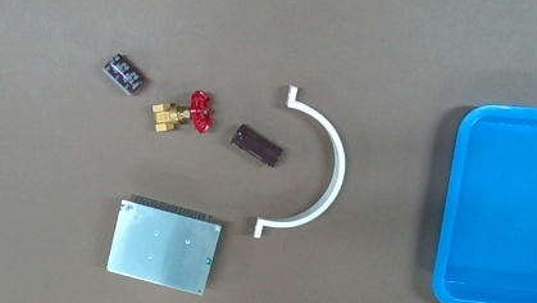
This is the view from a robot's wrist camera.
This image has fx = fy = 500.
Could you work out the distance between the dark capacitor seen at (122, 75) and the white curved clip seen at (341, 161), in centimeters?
29.2 cm

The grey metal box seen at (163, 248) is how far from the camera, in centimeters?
63.5 cm

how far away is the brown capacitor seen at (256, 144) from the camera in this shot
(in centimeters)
62.0 cm

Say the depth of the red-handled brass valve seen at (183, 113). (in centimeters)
61.8 cm

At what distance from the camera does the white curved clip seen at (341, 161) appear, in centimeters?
61.8 cm

